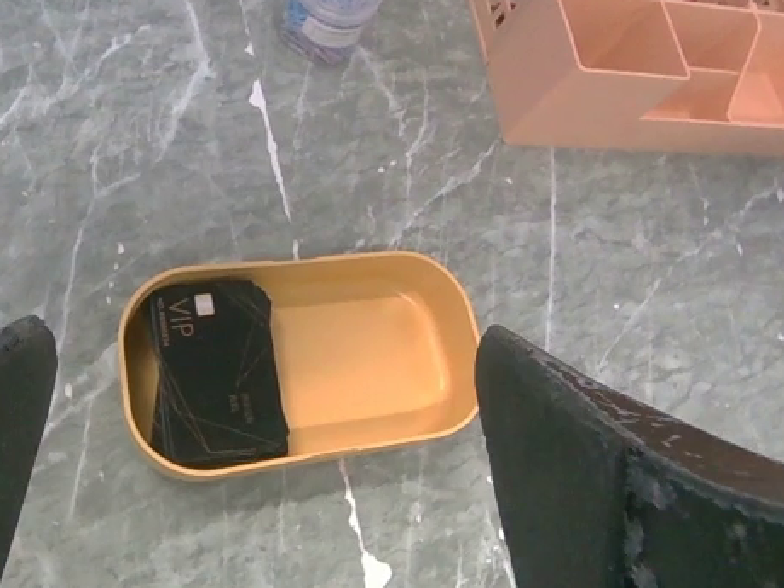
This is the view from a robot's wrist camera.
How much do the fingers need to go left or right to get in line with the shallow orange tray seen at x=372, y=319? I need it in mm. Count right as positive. 50
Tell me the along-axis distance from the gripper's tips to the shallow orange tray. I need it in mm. 157
